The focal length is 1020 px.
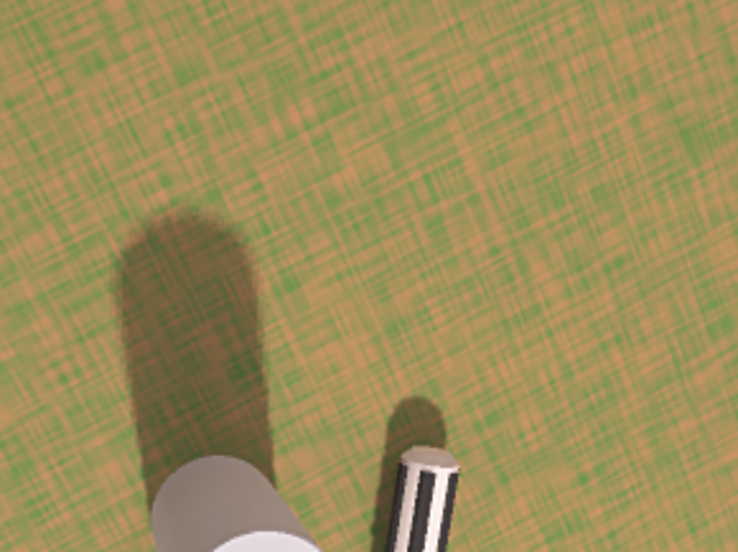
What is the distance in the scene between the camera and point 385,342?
1.107 ft

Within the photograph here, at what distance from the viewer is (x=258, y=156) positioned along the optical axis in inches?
12.59

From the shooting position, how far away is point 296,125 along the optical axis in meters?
0.323

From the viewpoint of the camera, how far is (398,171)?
33.4 cm

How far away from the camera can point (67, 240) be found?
0.304m
